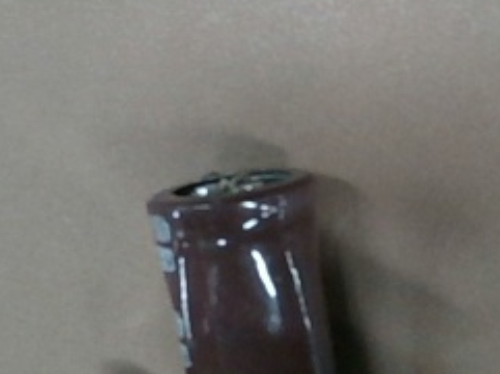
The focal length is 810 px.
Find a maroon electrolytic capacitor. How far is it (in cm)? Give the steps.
Location: (250, 354)
Edge pixels: (184, 372), (332, 350)
Size in pixels = sqrt((332 - 184)^2 + (372 - 350)^2) = 150 px
Actual size: about 2.5 cm
Depth = focal length * actual size / size in pixels = 810 * 2.5 / 150 = 13.5 cm
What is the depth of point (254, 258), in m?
0.128
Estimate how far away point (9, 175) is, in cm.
16.3
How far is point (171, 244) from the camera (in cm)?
13.1
